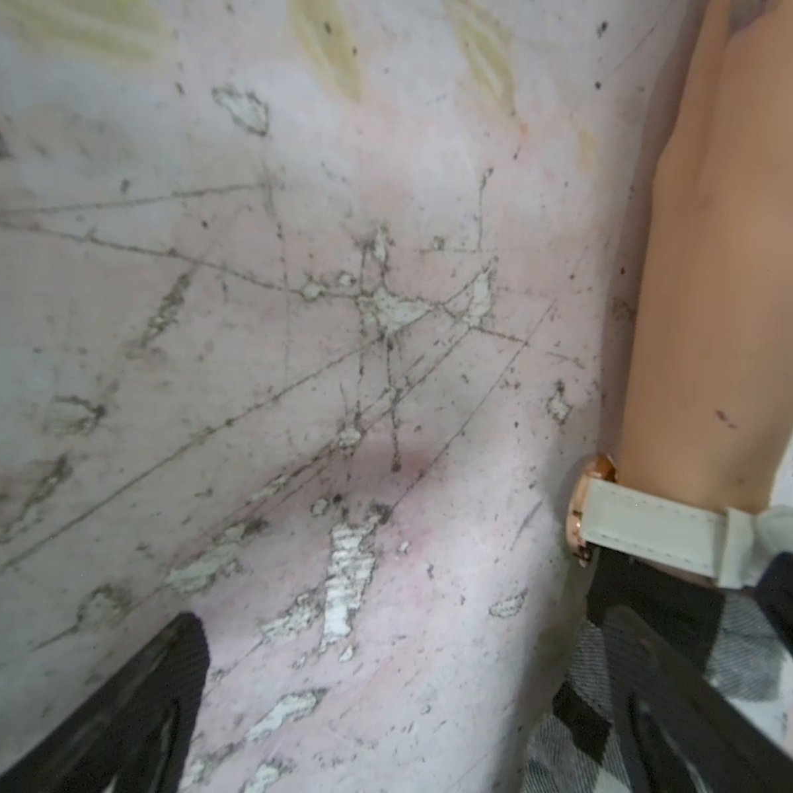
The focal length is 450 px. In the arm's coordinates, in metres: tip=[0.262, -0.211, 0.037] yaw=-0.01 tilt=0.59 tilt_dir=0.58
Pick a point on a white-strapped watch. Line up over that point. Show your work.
White-strapped watch: pixel (723, 549)
Spot straight below the gripper: (359, 580)
Error right in the image ≈ 0.078 m
Error up in the image ≈ 0.010 m
Image right, in the arm's axes = (cos(yaw), sin(yaw)) = (cos(-0.01), sin(-0.01)) = (1.000, -0.010)
Image up, in the arm's axes = (-sin(yaw), cos(yaw)) = (0.010, 1.000)
Move = error right × image right + error up × image up = 0.078 × (1.000, -0.010) + 0.010 × (0.010, 1.000) = (0.078, 0.009) m
New position = tip + move = (0.262, -0.211) + (0.078, 0.009) = (0.340, -0.202) m
Length of the move = √(0.078² + 0.009²) = 0.079 m
Lined up already (within 0.02 m)? 0.079 ≥ 0.02, so no
